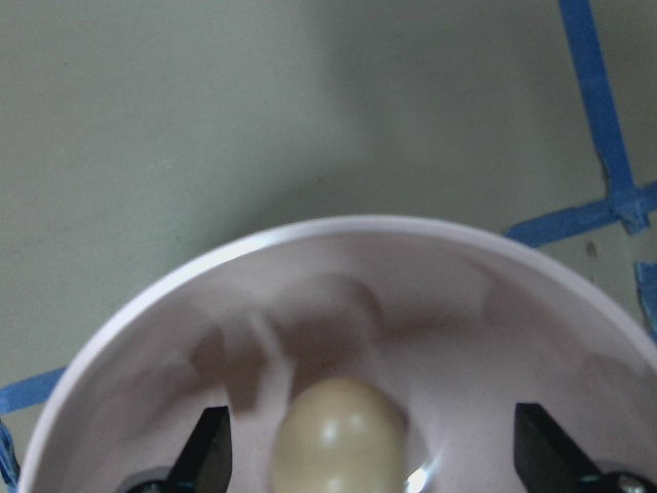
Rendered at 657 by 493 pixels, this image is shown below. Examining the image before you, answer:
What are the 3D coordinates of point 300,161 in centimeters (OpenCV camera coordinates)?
(-1.1, -2.8, 16.0)

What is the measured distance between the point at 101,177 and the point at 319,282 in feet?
0.27

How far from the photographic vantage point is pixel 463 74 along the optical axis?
15.6cm

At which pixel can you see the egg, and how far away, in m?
(339, 438), 0.142 m

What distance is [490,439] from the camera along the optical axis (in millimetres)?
163

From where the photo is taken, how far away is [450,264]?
6.21 inches

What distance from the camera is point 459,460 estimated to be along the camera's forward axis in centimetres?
16.4

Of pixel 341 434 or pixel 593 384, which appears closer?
pixel 341 434

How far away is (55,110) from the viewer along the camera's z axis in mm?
156

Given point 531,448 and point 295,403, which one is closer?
point 531,448

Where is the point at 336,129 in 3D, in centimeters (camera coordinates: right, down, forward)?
(0.1, -3.9, 15.8)

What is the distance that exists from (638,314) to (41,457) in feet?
0.63

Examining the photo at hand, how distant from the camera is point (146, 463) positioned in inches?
5.27

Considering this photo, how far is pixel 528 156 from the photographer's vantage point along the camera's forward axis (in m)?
0.16

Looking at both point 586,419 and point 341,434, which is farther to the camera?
point 586,419

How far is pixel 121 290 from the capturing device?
0.540 feet

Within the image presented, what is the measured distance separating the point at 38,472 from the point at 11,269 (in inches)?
2.86

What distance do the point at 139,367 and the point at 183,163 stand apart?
0.07 meters
